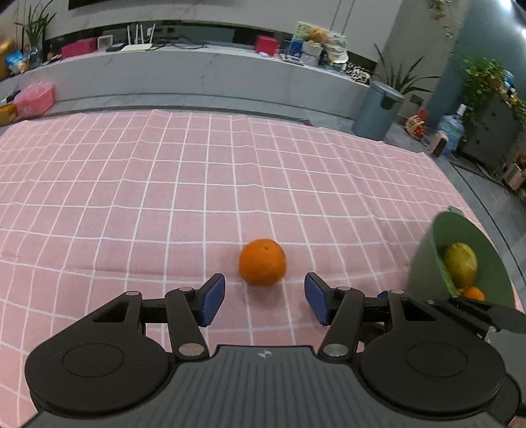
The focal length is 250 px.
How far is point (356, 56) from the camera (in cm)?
152.3
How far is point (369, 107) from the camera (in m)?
1.364
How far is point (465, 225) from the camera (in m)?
0.271
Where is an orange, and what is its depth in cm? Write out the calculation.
Location: (262, 262)
Edges: (238, 262), (286, 262)
Span in pixels = 286 - 238 = 48 px
Actual span ≈ 4.5 cm
Distance from the camera = focal length · actual span / span in pixels = 250 · 4.5 / 48 = 23.4 cm
